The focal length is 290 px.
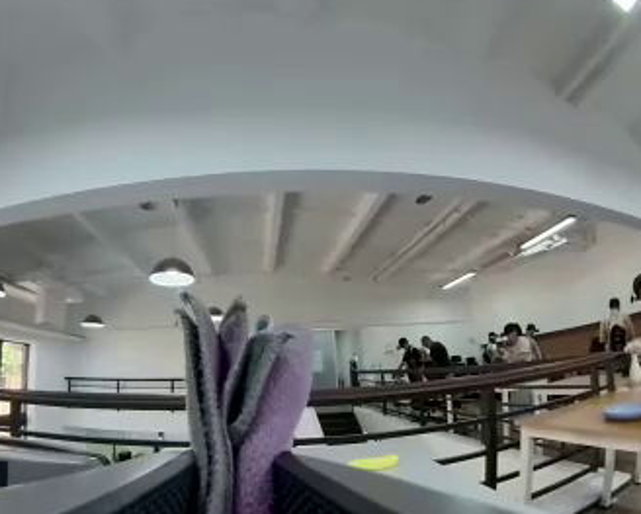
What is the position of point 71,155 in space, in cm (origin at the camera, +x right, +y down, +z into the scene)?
(-158.1, -76.2, 150.7)

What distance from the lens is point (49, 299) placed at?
3584 mm

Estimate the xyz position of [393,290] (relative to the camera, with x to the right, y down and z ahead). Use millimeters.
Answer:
(1843, 797, 7522)

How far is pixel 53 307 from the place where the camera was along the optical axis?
12.004 feet

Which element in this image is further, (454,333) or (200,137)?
(454,333)

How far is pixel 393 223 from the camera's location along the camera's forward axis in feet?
18.57

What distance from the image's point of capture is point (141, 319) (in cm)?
582.0

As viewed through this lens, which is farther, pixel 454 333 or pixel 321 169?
pixel 454 333

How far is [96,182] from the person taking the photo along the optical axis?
145.6cm

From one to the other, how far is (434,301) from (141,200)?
715.6 centimetres

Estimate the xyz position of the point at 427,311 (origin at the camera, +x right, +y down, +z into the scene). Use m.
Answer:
(2.629, 1.266, 7.235)

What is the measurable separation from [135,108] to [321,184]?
4.504 feet

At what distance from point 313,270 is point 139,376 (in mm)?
4780

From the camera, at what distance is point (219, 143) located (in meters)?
1.70

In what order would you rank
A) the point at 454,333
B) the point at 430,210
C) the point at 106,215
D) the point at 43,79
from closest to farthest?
1. the point at 43,79
2. the point at 106,215
3. the point at 430,210
4. the point at 454,333

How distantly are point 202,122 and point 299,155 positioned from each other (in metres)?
0.67

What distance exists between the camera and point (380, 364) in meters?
6.87

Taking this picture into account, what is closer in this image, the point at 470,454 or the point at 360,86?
the point at 470,454

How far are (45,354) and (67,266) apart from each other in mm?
2335

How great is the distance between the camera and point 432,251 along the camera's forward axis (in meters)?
6.51

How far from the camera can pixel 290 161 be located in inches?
68.04

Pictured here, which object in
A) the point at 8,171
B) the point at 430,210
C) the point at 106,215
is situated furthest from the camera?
the point at 430,210

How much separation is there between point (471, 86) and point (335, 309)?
540.5cm
